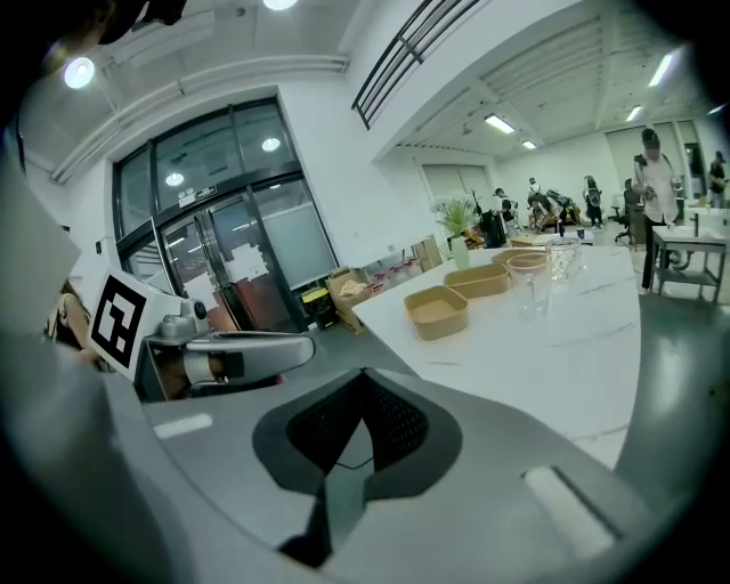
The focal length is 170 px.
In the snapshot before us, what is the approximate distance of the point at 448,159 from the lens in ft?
11.78

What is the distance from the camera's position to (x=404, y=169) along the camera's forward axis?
3.06 m

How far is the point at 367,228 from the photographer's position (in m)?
2.80

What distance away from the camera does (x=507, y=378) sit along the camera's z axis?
17.1 cm

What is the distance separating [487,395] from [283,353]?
233 mm

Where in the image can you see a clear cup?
(529, 278)

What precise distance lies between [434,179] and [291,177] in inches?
123.20

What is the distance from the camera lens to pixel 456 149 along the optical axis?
11.893 feet

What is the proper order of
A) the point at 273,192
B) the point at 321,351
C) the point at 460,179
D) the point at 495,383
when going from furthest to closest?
the point at 460,179, the point at 273,192, the point at 321,351, the point at 495,383

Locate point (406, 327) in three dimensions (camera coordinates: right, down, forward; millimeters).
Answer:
(97, 101, 392)

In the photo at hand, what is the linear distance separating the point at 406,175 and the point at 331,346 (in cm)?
338.4

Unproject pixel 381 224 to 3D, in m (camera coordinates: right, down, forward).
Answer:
(0.280, -1.054, 2.900)

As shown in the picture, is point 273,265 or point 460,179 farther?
point 460,179

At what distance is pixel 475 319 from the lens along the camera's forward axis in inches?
12.50

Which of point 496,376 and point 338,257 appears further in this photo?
point 338,257

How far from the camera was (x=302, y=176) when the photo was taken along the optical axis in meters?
2.59

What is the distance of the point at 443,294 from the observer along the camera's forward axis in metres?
0.43

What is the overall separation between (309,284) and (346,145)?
98.48 inches
